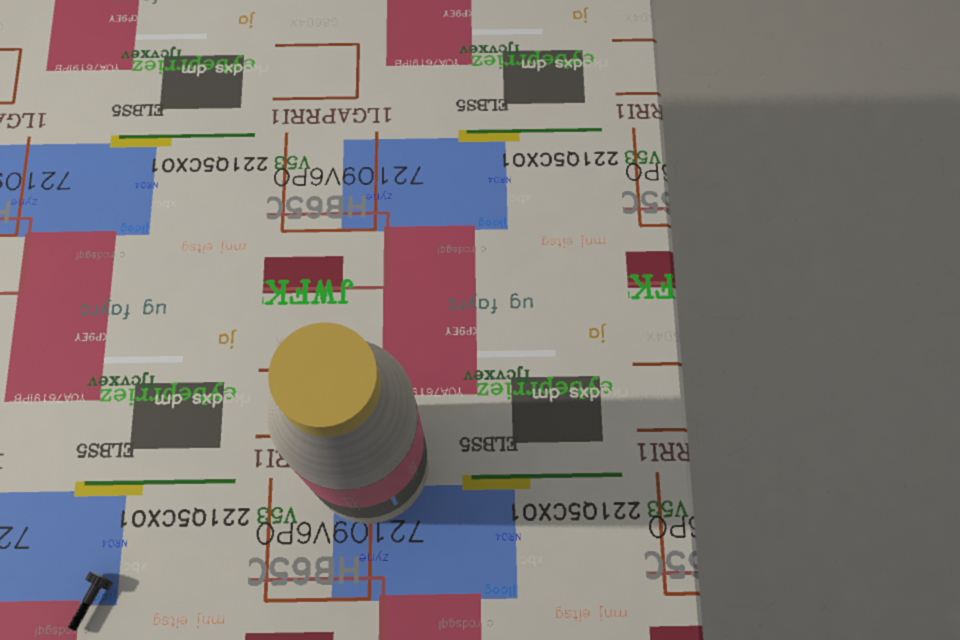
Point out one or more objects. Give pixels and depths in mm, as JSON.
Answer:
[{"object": "bolt", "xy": [89, 597], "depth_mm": 400}]

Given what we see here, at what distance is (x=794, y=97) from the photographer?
3.899ft

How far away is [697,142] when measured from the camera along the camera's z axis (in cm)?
117.1

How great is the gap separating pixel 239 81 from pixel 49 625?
239 mm

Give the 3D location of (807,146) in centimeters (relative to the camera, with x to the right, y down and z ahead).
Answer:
(35.6, -18.9, 116.9)

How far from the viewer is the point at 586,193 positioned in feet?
1.507

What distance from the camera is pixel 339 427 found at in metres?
0.296

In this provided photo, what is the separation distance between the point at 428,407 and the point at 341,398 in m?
0.137

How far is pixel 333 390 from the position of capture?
295 millimetres

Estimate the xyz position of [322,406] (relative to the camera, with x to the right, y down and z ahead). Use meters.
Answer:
(-0.043, 0.024, 0.294)

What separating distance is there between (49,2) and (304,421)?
30.1cm

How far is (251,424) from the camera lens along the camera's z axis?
1.403 feet

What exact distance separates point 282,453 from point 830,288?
89.9cm

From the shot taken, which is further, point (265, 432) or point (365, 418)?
point (265, 432)

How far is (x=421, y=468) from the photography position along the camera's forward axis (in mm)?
392

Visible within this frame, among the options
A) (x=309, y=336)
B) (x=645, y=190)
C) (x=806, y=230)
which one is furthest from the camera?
(x=806, y=230)

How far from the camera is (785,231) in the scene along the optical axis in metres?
1.138

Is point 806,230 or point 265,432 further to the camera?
point 806,230
